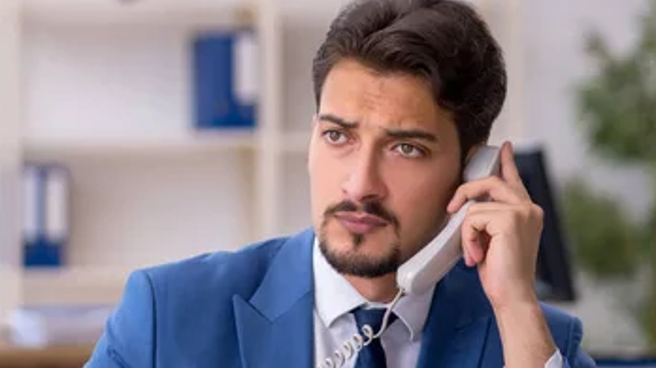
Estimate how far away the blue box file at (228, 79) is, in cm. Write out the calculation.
Endpoints: (223, 31), (225, 129)
Physical size ~ 32.1 cm
Size in the image = sqrt((225 - 223)**2 + (129 - 31)**2) = 98 px
Focal length ~ 1780 px
Depth = focal length * physical size / size in the image = 1780 * 32.1 / 98 = 583.0 cm
